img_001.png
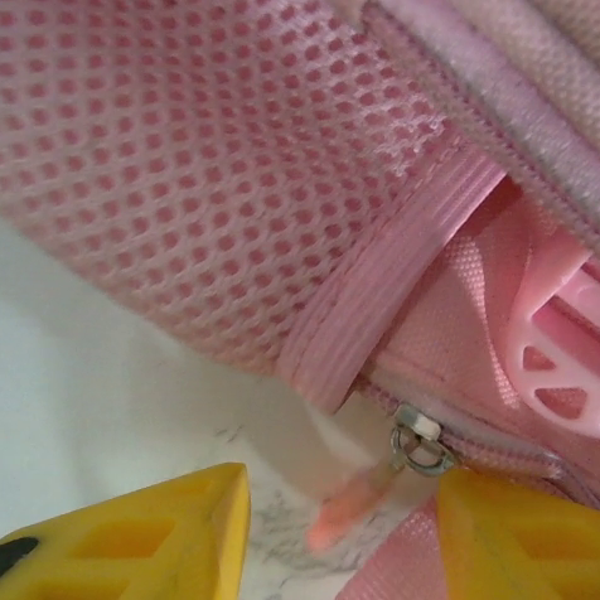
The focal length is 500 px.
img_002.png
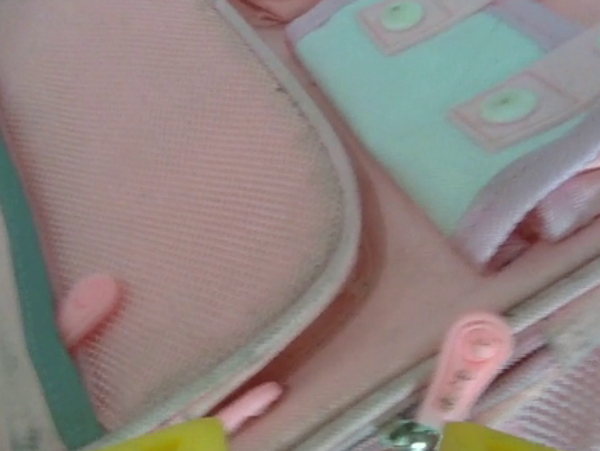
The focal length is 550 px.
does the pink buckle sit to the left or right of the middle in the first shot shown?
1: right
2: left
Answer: 1: right
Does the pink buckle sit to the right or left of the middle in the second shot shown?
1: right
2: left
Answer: 1: right
